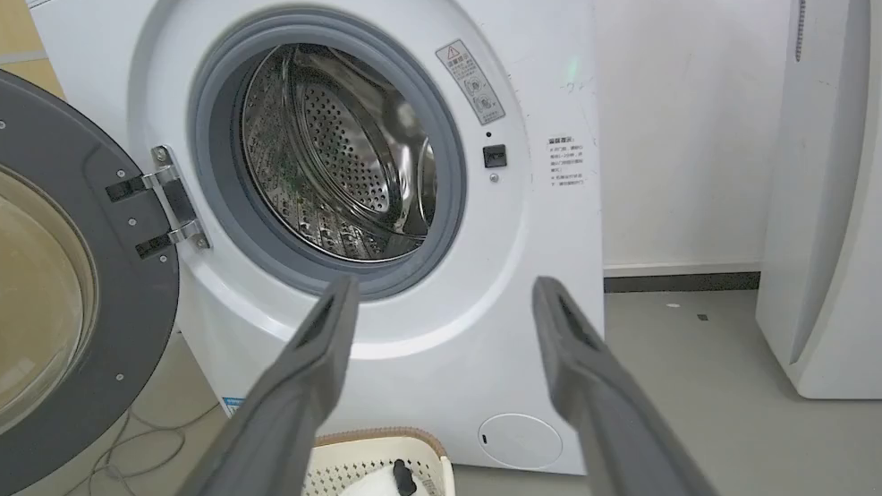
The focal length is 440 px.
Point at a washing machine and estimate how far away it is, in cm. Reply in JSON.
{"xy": [326, 122], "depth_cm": 77.3}
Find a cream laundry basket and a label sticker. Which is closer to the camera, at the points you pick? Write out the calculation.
Cream laundry basket: pixel (353, 453), depth ≈ 58.8 cm
Label sticker: pixel (453, 55), depth ≈ 40.2 cm
Depths: 40.2 < 58.8
Answer: label sticker
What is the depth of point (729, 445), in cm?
62.9
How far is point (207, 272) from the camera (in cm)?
60.6
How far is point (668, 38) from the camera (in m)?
0.752
